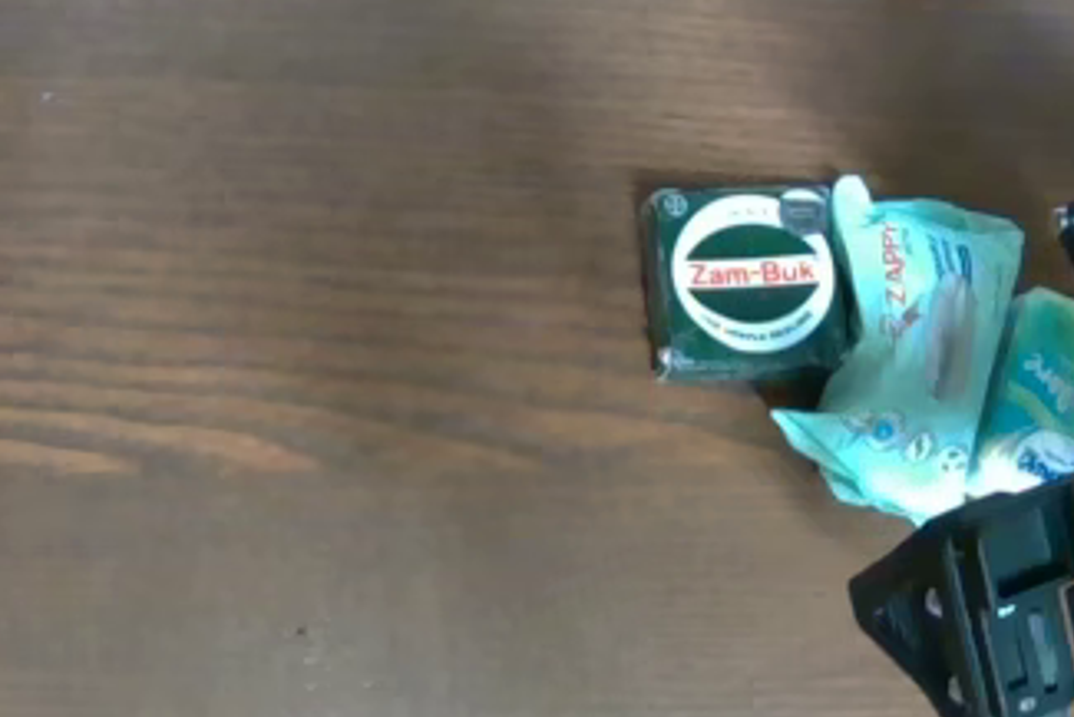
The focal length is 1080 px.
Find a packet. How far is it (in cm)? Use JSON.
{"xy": [883, 437], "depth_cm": 34.6}
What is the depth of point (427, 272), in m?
0.378
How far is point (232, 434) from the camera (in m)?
0.362
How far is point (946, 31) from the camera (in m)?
0.413
